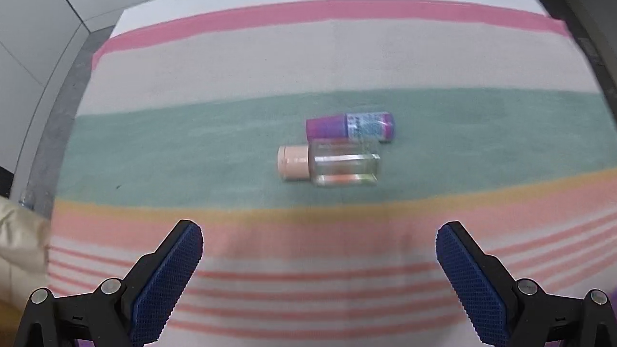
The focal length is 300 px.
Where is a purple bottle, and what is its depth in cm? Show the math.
Pixel: (374, 126)
Edge pixels: (306, 127), (394, 127)
Span in the image = 394 - 306 = 88 px
True span ≈ 5.6 cm
Depth = focal length × true span / span in the image = 300 × 5.6 / 88 = 19.1 cm
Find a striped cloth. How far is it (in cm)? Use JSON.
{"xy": [319, 318], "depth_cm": 15.0}
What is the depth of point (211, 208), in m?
0.182
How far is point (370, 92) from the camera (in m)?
0.214
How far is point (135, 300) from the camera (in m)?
0.060
